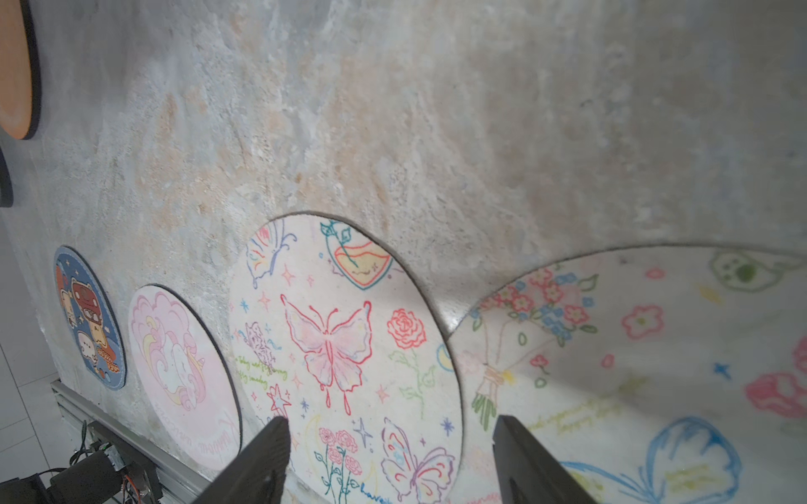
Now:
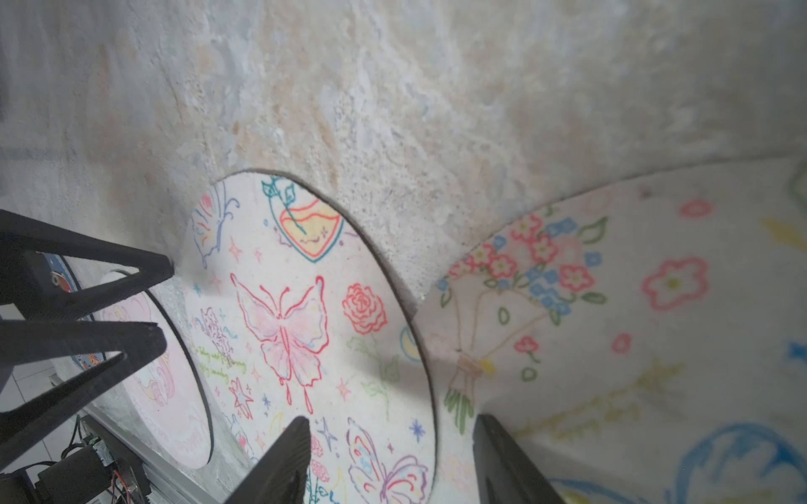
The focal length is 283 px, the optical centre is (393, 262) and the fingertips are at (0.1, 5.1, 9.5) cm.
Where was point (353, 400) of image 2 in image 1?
[391, 403]
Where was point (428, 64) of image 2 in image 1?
[468, 154]
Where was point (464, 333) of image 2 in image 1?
[490, 351]
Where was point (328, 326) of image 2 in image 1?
[372, 341]
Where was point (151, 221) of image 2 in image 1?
[201, 245]
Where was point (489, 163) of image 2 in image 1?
[511, 228]
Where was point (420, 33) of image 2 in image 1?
[464, 134]
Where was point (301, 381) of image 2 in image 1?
[341, 387]
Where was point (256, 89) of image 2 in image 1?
[320, 151]
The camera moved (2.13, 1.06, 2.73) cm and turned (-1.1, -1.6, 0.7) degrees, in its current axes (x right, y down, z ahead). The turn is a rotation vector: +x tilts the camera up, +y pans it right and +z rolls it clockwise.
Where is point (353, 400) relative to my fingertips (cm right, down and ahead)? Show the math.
Same point in image 1: (391, 403)
Lens distortion: small
Without the rotation = (391, 403) rotated by (1.1, 1.6, -0.7) degrees = (401, 396)
Shift in x = 401 - 353 = 48 px
Pixels from centre = 401 - 393 = 8 px
Depth = (focal length * move right - pixels from centre * move ahead) / shift = (283 * 2.13 - 8 * 2.73) / 48 = (602.79 - 21.84) / 48 = 580.95 / 48 = 12.1 cm
Right of the camera ≈ -1.7 cm
Down from the camera ≈ 5.5 cm
From the fingertips = (right, down, depth) - fingertips = (-1.7, 5.5, 12.1) - (0.1, 5.1, 9.5) = (-1.8, 0.4, 2.6) cm
Between the fingers? no
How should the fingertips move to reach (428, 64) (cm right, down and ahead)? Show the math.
Same point in image 1: (468, 154)
Lens distortion: small
Without the rotation = (468, 154) rotated by (1.1, 1.6, -0.7) degrees = (476, 146)
Shift in y = 146 - 64 = 82 px
Pixels from centre = 146 - 262 = -116 px
Depth = (focal length * move down - pixels from centre * move ahead) / shift = (283 * 1.06 - (-116) * 2.73) / 82 = (299.98 - (-316.68)) / 82 = 616.66 / 82 = 7.5 cm
Right of the camera ≈ 0.9 cm
Down from the camera ≈ -4.9 cm
From the fingertips = (right, down, depth) - fingertips = (0.9, -4.9, 7.5) - (0.1, 5.1, 9.5) = (0.8, -10.0, -2.0) cm
Between the fingers? no
